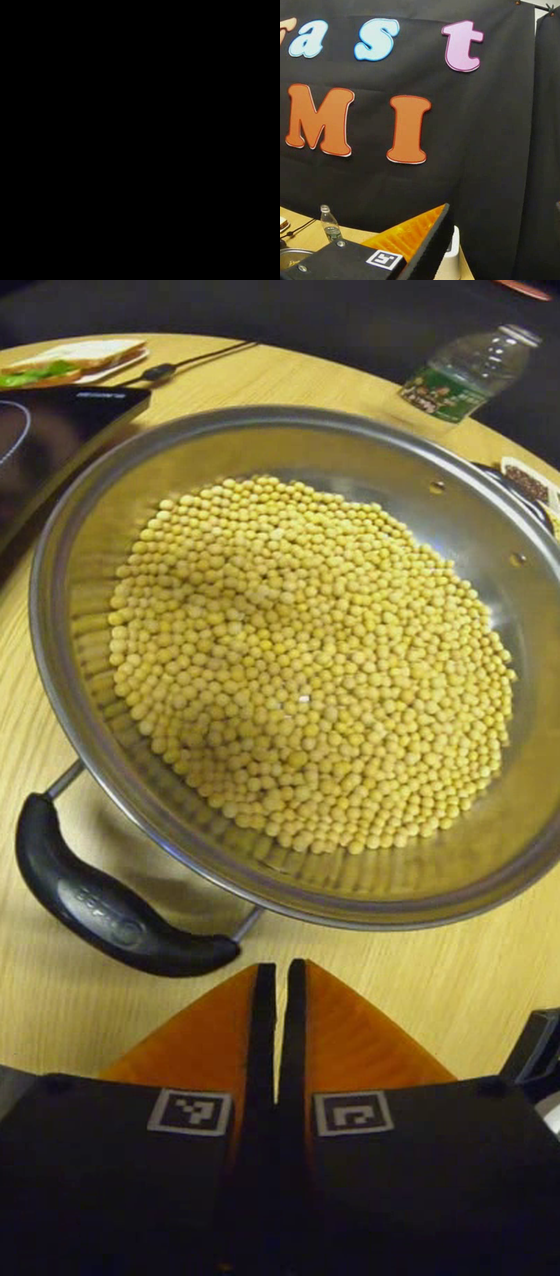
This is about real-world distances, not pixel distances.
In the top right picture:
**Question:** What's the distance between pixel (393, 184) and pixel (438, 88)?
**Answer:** About 46.8cm apart.

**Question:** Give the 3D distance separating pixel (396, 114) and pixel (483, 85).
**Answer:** They're about 37.0cm apart.

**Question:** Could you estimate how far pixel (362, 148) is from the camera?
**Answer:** About 85.2cm from the camera.

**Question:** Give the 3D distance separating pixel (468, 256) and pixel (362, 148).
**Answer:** Best guess: 72.3cm.

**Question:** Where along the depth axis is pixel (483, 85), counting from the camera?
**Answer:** The depth is 83.1cm.

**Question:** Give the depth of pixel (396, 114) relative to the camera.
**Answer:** It's roughly 83.7cm from the lens.

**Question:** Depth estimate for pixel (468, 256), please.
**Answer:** About 88.0cm.

